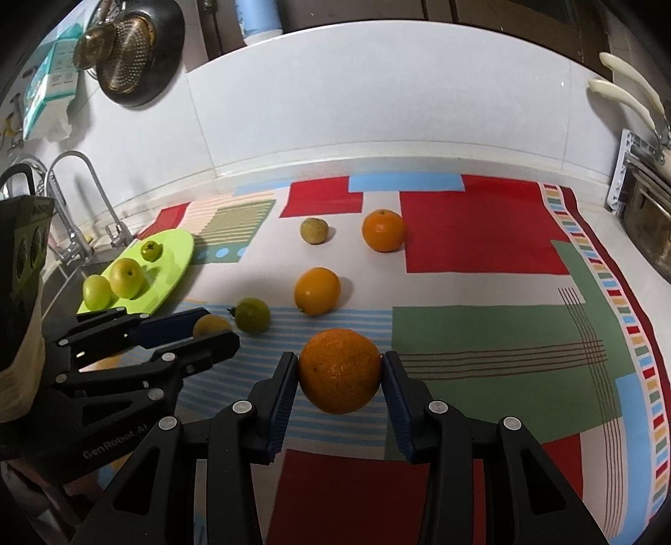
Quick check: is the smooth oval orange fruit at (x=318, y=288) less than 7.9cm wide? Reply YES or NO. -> YES
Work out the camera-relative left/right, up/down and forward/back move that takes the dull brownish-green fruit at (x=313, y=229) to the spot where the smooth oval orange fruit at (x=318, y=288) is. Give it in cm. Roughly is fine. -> Right: 1cm, down: 6cm, back: 7cm
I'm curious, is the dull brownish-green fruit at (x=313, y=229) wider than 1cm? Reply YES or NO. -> YES
